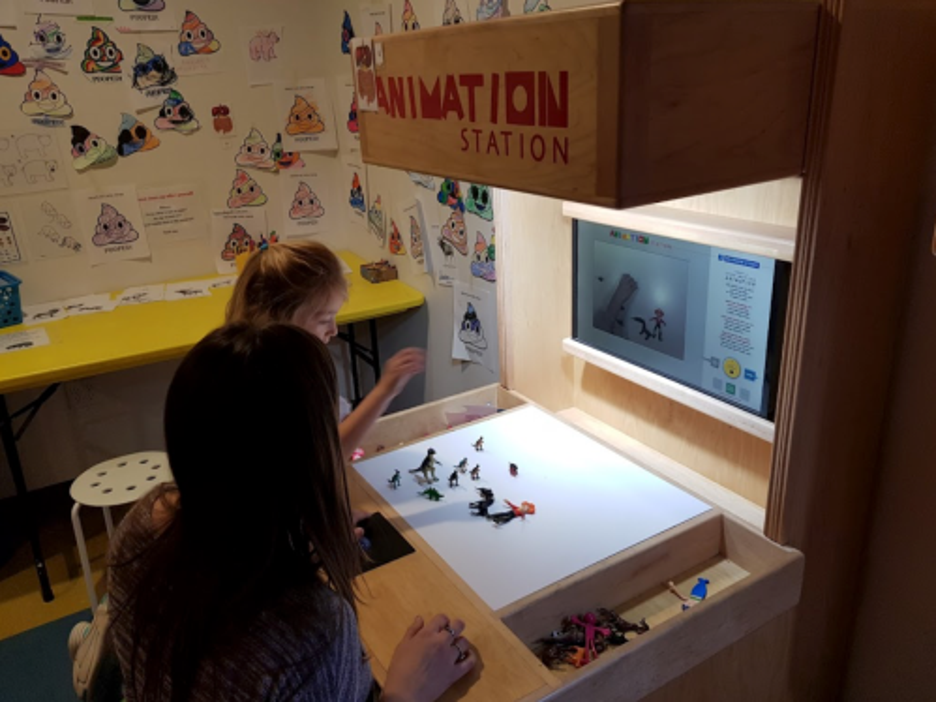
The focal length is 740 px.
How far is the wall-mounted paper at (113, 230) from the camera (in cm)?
260.4
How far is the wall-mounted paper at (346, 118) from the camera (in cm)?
268.8
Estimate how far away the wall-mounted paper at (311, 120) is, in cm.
278.1
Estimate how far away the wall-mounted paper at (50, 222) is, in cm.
251.4
